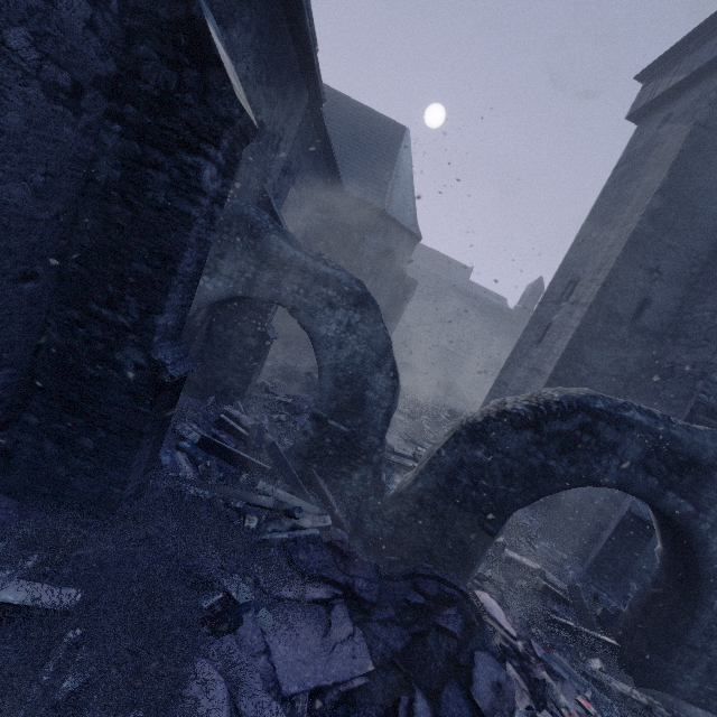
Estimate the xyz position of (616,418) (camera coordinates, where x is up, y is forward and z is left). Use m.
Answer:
(-0.83, 4.99, -3.59)

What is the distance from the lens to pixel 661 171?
1032cm

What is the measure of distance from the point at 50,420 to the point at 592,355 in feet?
41.3

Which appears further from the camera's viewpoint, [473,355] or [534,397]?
[473,355]

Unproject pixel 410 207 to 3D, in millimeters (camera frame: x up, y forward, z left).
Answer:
(7388, 17578, -2554)

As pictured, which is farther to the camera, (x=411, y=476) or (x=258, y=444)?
(x=258, y=444)

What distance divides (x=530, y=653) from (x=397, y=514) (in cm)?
298

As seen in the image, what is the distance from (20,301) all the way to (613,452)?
23.8 feet

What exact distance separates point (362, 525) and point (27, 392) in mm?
4662

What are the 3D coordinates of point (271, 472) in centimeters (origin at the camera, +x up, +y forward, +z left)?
(-207, 653, 158)

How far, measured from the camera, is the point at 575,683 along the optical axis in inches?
208

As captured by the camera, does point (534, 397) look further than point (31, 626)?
Yes

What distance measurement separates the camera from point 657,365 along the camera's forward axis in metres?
10.5

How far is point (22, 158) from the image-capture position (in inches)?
115

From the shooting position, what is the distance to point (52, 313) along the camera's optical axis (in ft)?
12.4

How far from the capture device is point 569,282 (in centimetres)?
1239

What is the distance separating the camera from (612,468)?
507 cm

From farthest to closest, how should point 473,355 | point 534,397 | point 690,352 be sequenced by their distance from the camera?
point 473,355 > point 690,352 > point 534,397

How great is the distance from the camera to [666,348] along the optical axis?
412 inches

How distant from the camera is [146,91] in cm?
335

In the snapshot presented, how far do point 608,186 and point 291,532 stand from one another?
601 inches

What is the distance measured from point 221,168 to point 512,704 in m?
6.61

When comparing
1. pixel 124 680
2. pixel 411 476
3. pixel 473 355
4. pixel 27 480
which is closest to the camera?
pixel 124 680
